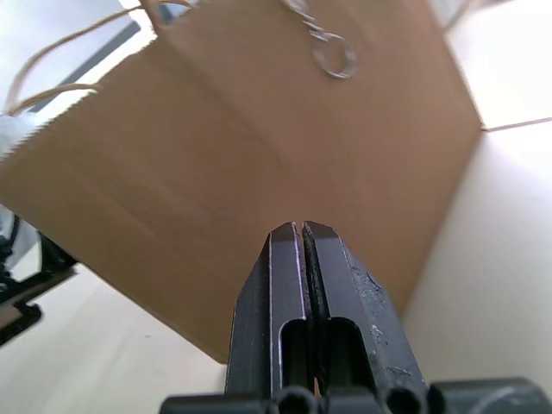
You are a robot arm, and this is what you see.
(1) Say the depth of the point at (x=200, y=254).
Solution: 4.3 inches.
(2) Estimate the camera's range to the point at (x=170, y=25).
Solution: 4.2 inches.
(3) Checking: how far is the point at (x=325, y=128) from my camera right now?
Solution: 5.5 inches.
